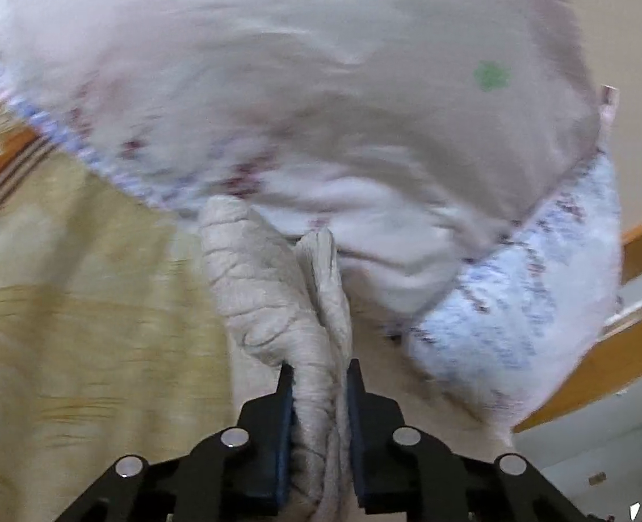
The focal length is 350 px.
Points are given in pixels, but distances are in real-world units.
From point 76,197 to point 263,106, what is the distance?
4.68 inches

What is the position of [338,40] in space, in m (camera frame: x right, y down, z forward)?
(0.008, -0.103, 0.139)

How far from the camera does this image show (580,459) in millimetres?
2499

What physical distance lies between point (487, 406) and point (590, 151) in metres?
0.355

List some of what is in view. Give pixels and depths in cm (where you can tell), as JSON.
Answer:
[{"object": "beige sweater", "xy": [267, 290], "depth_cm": 12.4}, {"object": "patterned bedspread", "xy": [12, 341]}]

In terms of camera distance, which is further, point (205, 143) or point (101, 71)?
point (205, 143)

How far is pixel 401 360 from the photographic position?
33.6cm

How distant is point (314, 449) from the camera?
0.089 meters

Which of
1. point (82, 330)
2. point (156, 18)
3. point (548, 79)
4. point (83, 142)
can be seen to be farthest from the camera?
point (548, 79)

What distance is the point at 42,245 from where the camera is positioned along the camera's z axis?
0.136 m

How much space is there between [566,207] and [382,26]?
319 millimetres

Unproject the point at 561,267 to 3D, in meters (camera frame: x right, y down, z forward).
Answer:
(0.288, 0.003, 0.346)

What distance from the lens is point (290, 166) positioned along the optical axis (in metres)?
0.193

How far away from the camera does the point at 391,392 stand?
309 mm

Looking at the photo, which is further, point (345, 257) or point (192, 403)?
point (345, 257)

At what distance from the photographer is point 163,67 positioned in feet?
0.429

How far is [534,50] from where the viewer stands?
0.554 ft

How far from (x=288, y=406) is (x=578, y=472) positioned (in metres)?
4.302
